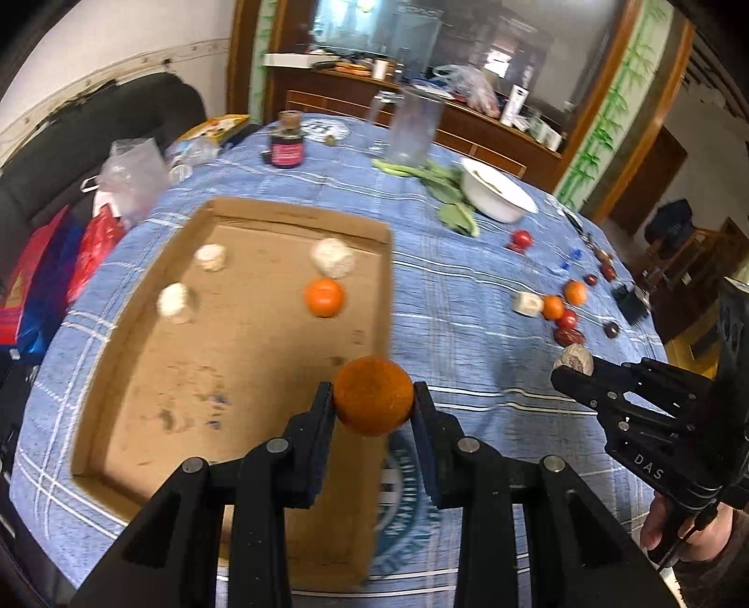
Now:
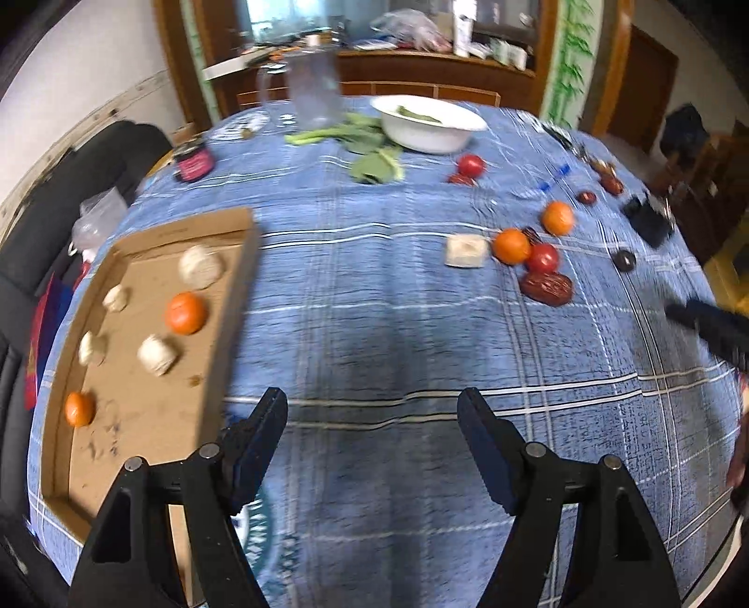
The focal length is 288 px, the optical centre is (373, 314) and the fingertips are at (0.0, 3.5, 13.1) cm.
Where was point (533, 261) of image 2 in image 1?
[563, 320]
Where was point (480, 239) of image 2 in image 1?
[538, 298]
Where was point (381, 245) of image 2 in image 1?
[474, 285]
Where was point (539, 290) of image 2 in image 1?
[566, 339]
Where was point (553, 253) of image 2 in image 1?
[575, 317]
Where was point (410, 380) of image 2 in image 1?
[501, 381]
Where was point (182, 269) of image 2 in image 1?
[322, 256]
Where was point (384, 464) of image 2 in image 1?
[491, 435]
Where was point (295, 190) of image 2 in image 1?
[402, 218]
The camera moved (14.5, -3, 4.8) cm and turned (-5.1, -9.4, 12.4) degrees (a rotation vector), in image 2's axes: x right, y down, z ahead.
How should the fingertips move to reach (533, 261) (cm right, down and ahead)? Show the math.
In image 1: (563, 320)
Lens distortion: too large to triangulate
Depth by eye ≈ 20.6 cm
Right of the camera ≈ 13.1 cm
Down from the camera ≈ -4.3 cm
From the fingertips = (right, down, depth) - fingertips = (13.1, -4.3, 20.6) - (0.0, 3.5, 13.1) = (13.1, -7.8, 7.5) cm
Between the fingers? no
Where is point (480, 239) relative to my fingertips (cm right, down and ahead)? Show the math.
In image 1: (538, 298)
Lens distortion: too large to triangulate
Depth by eye ≈ 20.7 cm
Right of the camera ≈ 8.3 cm
Down from the camera ≈ -5.8 cm
From the fingertips = (right, down, depth) - fingertips = (8.3, -5.8, 20.7) - (0.0, 3.5, 13.1) = (8.3, -9.3, 7.6) cm
Between the fingers? no
